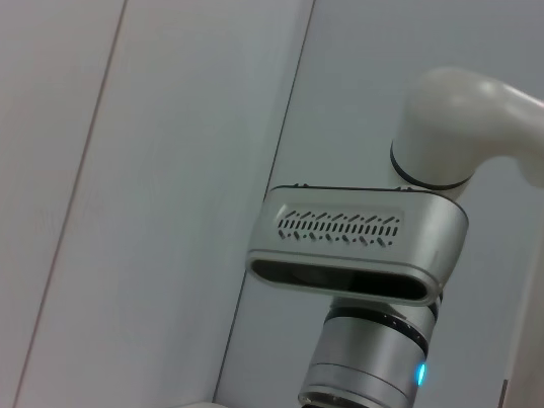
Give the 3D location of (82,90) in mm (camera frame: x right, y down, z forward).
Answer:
(-172, -103, 573)

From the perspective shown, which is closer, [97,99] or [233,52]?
[97,99]

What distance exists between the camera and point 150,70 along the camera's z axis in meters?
0.652

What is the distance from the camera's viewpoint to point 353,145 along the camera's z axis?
88.3 centimetres

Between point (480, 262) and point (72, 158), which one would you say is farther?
point (480, 262)

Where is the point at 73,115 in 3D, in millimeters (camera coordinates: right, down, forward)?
(-180, -80, 570)

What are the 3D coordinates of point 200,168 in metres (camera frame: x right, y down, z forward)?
(-0.089, -0.044, 0.766)

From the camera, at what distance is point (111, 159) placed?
62.4 cm

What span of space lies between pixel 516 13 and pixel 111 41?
0.531 meters

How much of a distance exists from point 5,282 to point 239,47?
417 mm

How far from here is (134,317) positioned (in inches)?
27.83

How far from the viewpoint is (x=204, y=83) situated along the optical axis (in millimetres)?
740

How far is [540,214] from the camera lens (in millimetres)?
772

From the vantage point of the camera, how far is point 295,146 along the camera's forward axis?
0.919 meters

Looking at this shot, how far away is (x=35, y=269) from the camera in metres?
0.565

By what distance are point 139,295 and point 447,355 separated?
40.0 cm

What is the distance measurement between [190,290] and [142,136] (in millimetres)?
235

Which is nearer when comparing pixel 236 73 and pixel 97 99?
pixel 97 99

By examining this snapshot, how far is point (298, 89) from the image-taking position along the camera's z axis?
93.3 cm

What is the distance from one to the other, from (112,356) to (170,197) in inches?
7.47

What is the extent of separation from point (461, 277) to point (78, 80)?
524 mm
